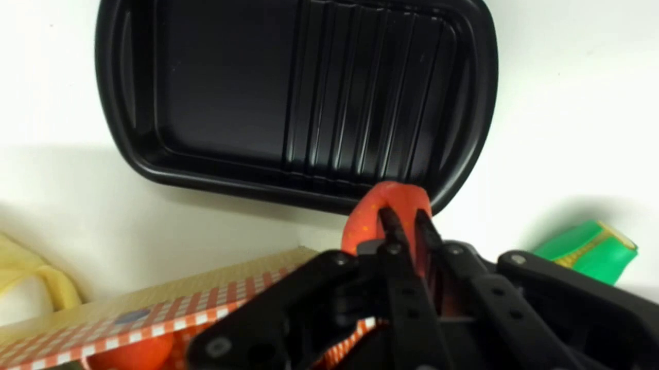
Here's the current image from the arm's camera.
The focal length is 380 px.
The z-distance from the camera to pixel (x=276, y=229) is 30.4 centimetres.
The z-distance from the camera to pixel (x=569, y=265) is 23.4 centimetres.
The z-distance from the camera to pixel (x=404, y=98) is 25.8 centimetres.
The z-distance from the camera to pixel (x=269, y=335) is 9.0 centimetres.
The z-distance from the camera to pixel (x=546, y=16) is 23.4 centimetres.
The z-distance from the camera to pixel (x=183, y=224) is 31.3 centimetres.
